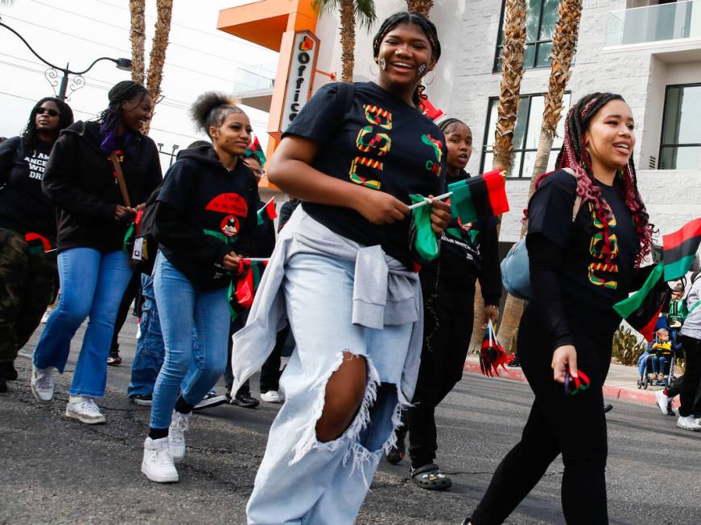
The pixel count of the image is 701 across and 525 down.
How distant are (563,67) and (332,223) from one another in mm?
14185

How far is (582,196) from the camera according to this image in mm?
2855

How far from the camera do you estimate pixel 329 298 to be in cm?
253

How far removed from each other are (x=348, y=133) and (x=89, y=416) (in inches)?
118

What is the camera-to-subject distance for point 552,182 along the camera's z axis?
2.84 m

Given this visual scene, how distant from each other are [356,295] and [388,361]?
0.92 feet

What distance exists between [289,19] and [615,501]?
2462 cm

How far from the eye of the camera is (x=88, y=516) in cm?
317

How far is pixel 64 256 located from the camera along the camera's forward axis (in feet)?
16.1

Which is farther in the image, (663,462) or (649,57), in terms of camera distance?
(649,57)

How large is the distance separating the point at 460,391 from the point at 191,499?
635cm

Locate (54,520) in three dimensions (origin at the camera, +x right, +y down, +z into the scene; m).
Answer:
(-1.14, 0.99, 3.08)

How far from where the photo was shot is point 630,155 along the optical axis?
3.04 metres

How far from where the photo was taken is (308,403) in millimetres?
2444

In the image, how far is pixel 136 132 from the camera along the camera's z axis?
529 cm

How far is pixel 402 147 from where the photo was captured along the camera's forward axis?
2.71 metres

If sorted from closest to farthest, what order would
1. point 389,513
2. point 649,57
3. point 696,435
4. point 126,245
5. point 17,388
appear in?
point 389,513 < point 126,245 < point 17,388 < point 696,435 < point 649,57

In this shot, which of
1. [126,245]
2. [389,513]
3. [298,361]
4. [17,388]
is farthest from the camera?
[17,388]

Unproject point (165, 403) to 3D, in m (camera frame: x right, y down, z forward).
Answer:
(-0.91, 0.69, 3.95)

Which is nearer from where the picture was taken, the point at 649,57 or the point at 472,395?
the point at 472,395

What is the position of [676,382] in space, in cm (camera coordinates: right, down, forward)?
(372, 137, 924)

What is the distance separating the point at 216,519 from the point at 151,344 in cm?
268
